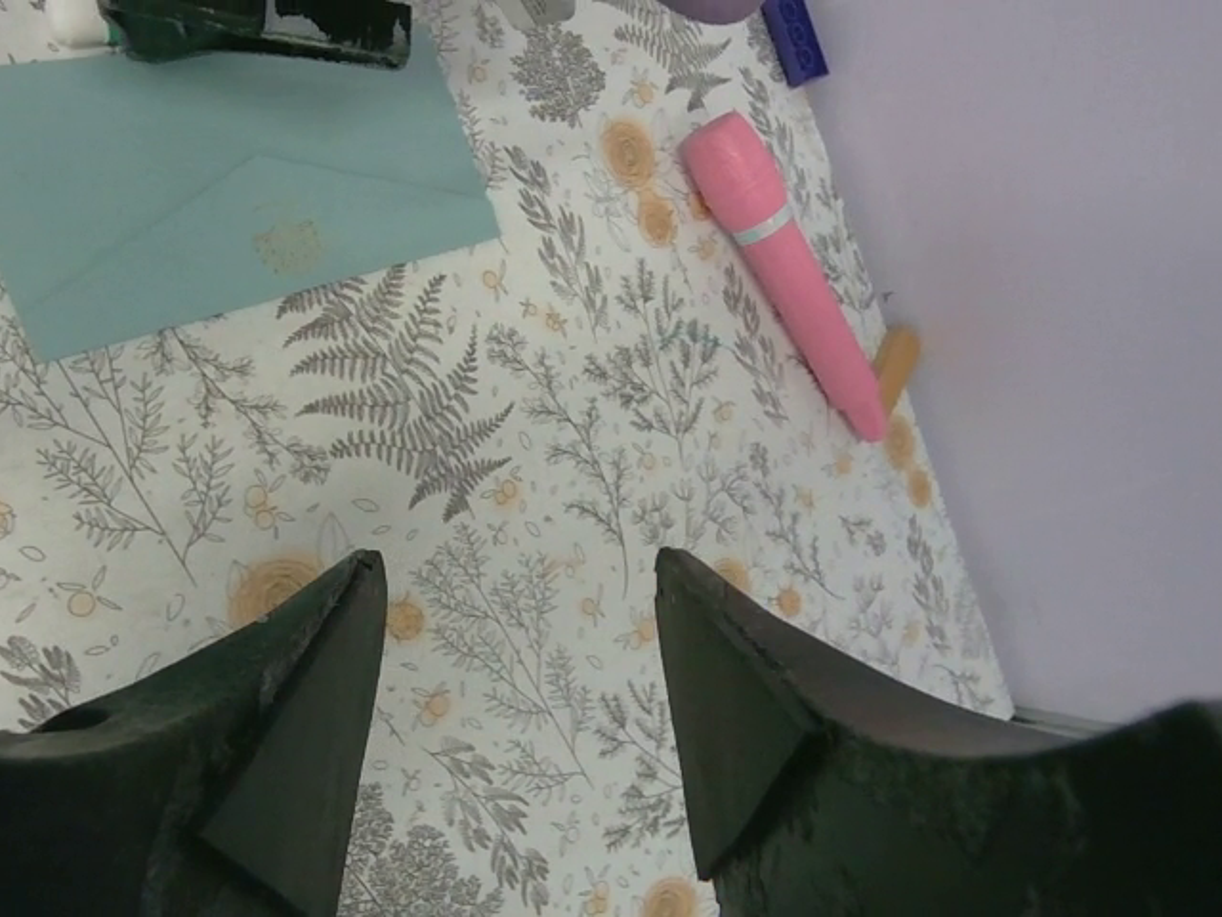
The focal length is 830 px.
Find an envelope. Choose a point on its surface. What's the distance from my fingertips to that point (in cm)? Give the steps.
Where the fingertips would meet: pixel (519, 569), depth: about 14.9 cm
Envelope: pixel (191, 186), depth: about 34.2 cm
Forward = object depth - fingertip depth = 34.2 - 14.9 = 19.3 cm
Right of the fingertips: about -13.7 cm
Down from the fingertips: about -13.5 cm
Distance = sqrt(forward^2 + right^2 + down^2) = sqrt(19.3^2 + (-13.7)^2 + (-13.5)^2) = 27.2 cm
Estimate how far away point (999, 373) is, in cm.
56.1
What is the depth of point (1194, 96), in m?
0.422
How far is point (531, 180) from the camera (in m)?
0.436
